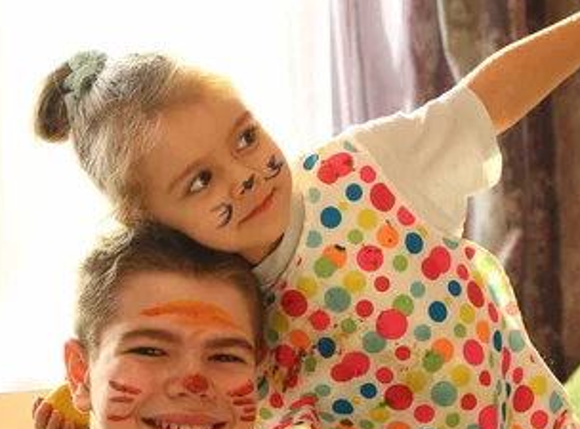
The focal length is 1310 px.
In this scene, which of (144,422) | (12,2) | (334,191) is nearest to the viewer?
(144,422)

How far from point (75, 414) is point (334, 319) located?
1.03 ft

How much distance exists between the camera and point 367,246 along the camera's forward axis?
1.52m

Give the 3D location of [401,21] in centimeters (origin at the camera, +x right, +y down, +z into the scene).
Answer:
(28, -48, 325)

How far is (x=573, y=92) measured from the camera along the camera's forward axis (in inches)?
128

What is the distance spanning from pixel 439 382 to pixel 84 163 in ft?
1.57

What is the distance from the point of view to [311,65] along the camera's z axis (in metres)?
3.27

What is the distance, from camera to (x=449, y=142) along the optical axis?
159 cm

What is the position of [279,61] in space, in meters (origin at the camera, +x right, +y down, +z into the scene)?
(-0.03, -0.38, 3.25)

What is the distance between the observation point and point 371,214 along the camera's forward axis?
60.7 inches

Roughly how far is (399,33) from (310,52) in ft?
0.75

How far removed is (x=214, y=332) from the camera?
129 cm

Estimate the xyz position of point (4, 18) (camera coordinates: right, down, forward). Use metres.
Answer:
(-0.65, -0.45, 3.02)

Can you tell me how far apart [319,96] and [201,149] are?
195cm

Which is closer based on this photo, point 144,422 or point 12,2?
point 144,422

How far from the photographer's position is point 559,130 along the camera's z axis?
3298 millimetres

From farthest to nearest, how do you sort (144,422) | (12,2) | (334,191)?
(12,2) → (334,191) → (144,422)

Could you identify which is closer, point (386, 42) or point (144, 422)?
point (144, 422)

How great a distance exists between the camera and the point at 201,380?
4.19 feet

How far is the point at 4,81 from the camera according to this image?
119 inches

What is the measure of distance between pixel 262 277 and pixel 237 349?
197 mm

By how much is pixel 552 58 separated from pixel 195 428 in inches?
26.0

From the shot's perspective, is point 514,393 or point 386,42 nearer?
point 514,393
